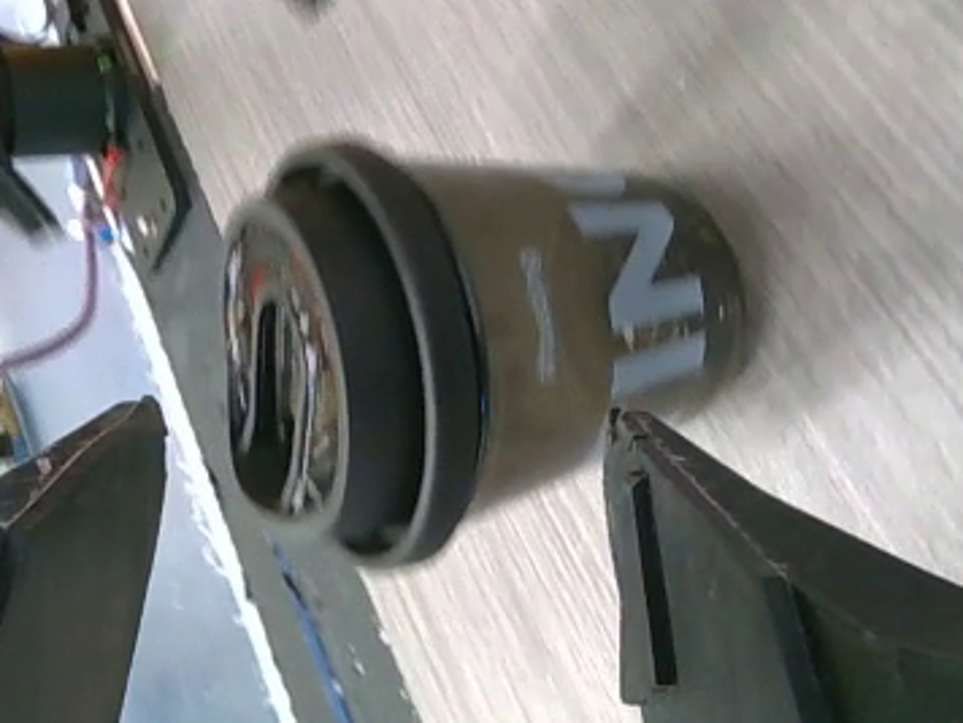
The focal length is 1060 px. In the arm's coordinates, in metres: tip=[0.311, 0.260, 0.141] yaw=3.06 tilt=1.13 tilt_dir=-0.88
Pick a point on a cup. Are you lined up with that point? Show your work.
Cup: pixel (442, 326)
Spot straight below the gripper: (893, 335)
Offset right in the picture ≈ -0.025 m
Offset up in the picture ≈ 0.008 m
Picture right, in the arm's axes = (cos(yaw), sin(yaw)) = (cos(3.06), sin(3.06)) = (-0.997, 0.082)
Picture up, in the arm's axes = (-sin(yaw), cos(yaw)) = (-0.082, -0.997)
Move = offset right × picture right + offset up × picture up = -0.025 × (-0.997, 0.082) + 0.008 × (-0.082, -0.997) = (0.024, -0.010) m
Target = tip + move = (0.311, 0.260) + (0.024, -0.010) = (0.335, 0.250) m
Length of the move = √(0.024² + (-0.010)²) = 0.026 m
Lined up (within 0.02 m)? 0.026 ≥ 0.02, so no
